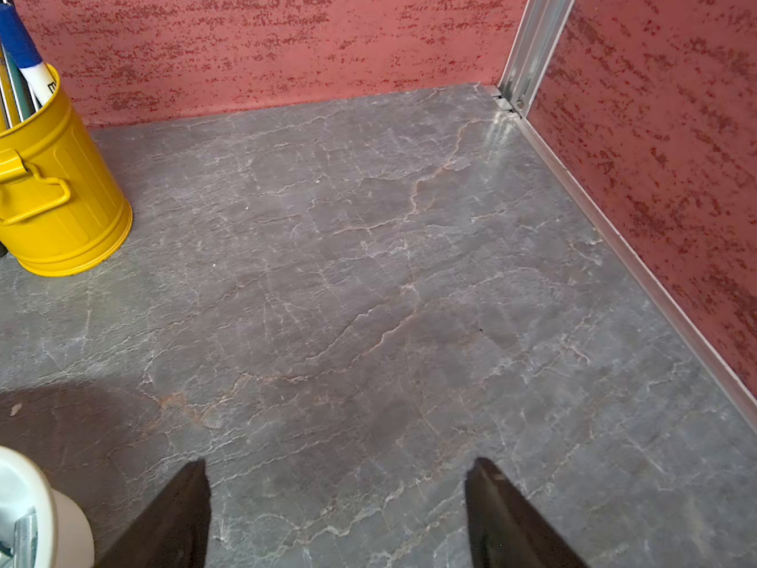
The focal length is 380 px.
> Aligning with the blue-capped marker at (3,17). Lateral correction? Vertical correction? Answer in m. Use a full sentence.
To aim the arm at the blue-capped marker at (3,17), jog it 0.199 m to the left and 0.109 m up.
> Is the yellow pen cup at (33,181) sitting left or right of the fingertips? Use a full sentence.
To line up with the yellow pen cup at (33,181), the gripper must shift left.
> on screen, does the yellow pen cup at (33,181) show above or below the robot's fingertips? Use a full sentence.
The yellow pen cup at (33,181) appears above the robot's fingertips in the picture.
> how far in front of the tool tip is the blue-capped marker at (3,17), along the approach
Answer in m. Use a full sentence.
In the gripper's forward direction, the gap from the tips to the blue-capped marker at (3,17) measures 0.201 m.
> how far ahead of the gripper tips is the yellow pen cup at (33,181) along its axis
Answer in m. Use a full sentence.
The approach-axis offset between the TCP and the yellow pen cup at (33,181) is 0.170 m.
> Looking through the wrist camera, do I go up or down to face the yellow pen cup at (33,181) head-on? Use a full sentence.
As shown by the wrist cam, the gripper reaches the yellow pen cup at (33,181) in aim by moving up.
